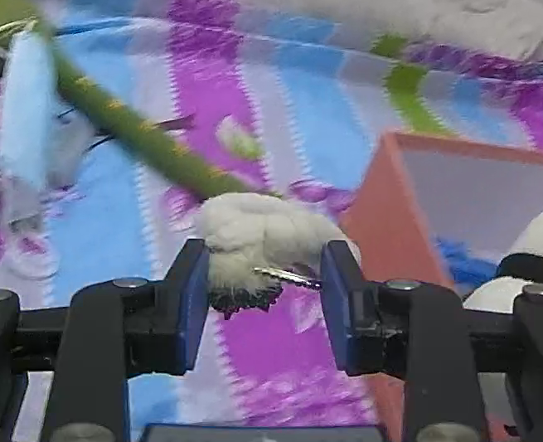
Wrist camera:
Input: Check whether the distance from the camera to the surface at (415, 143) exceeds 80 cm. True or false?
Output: False.
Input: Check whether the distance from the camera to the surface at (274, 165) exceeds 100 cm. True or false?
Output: False.
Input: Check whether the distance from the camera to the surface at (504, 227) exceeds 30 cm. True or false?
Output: True.
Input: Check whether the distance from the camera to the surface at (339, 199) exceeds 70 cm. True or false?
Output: False.
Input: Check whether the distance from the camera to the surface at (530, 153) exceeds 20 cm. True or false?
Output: True.
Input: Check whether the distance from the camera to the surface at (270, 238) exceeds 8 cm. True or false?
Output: True.
